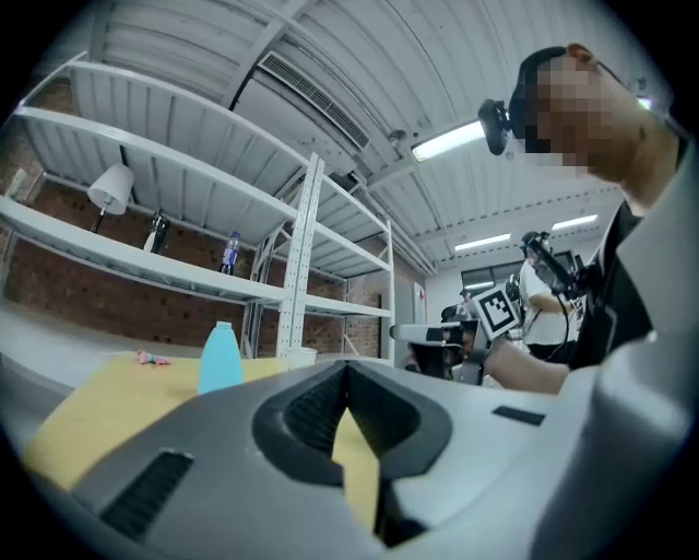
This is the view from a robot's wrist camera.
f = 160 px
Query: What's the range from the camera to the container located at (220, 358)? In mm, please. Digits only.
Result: 209
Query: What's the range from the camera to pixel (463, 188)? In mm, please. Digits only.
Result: 2008
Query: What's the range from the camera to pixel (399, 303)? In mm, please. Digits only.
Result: 2233
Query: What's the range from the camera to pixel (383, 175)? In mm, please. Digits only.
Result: 1887
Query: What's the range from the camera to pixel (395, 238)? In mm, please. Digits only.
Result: 2879
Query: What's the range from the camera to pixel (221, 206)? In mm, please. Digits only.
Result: 716
